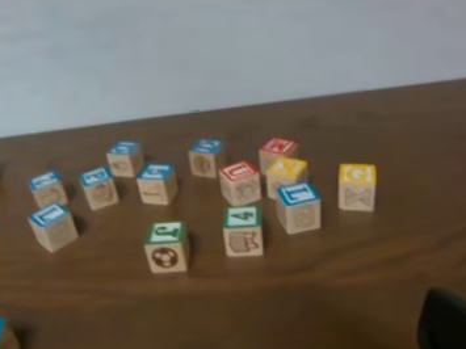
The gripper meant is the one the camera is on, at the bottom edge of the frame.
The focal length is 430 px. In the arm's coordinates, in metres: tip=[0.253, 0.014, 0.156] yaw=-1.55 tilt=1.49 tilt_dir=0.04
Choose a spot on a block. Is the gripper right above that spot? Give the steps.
Block: at (239, 175)
Spot straight below the gripper: below the picture
Error right in the picture: about 0.018 m
Error up in the picture: about 0.286 m
Picture right, in the arm's axes = (cos(yaw), sin(yaw)) = (cos(-1.55), sin(-1.55)) = (0.021, -1.000)
Picture up, in the arm's axes = (-sin(yaw), cos(yaw)) = (1.000, 0.021)
Move = error right * picture right + error up * picture up = 0.018 * (0.021, -1.000) + 0.286 * (1.000, 0.021) = (0.286, -0.012) m
New position = tip + move = (0.253, 0.014) + (0.286, -0.012) = (0.539, 0.002) m
Length of the move = sqrt(0.286^2 + (-0.012)^2) = 0.286 m
Lined up (within 0.02 m)? 0.286 >= 0.02, so no
